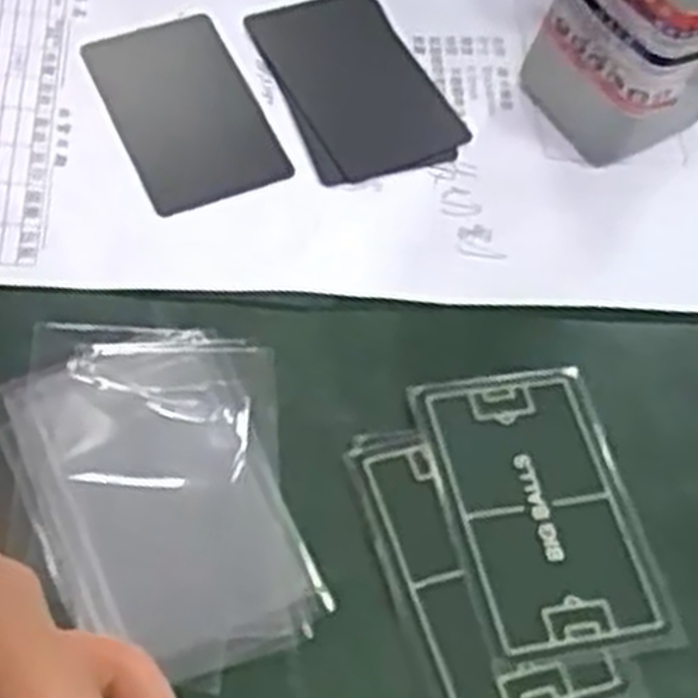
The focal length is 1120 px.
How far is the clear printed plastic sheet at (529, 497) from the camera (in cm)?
33.8
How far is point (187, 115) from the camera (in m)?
0.424
